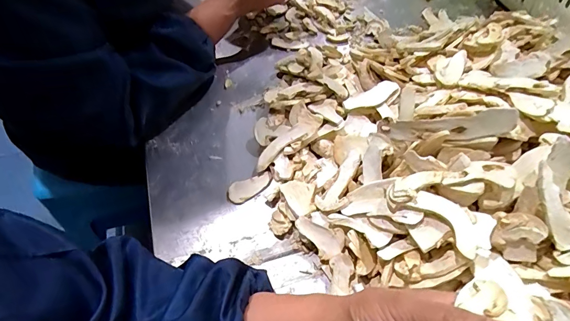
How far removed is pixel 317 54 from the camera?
516mm

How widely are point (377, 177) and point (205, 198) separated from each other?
198 mm

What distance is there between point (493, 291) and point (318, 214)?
7.13 inches

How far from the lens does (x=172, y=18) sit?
0.47 m

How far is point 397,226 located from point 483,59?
0.24 metres

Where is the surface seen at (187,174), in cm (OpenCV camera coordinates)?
(-11.8, 1.8, 43.7)

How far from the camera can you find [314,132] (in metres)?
0.42

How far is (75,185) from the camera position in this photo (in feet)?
2.12

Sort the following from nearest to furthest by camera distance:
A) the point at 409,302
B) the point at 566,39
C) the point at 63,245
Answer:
the point at 409,302 → the point at 63,245 → the point at 566,39

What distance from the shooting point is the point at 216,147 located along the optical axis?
1.501 ft

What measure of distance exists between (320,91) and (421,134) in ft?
0.50

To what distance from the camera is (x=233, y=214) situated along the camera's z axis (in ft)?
1.34

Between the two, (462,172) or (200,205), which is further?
(200,205)

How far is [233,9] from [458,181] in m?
0.36

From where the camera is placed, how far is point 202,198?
0.42m

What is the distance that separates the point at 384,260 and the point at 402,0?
45.8 centimetres

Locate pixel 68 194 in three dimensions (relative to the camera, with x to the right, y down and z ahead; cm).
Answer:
(-39.9, 6.2, 66.2)

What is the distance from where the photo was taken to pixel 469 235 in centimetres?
31.2

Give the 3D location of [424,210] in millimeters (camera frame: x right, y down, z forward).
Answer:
(127, 45, 328)

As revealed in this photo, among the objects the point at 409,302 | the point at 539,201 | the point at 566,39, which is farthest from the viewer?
the point at 566,39

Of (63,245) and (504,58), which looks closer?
(63,245)

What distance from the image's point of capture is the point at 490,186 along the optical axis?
325mm

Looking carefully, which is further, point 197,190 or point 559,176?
point 197,190
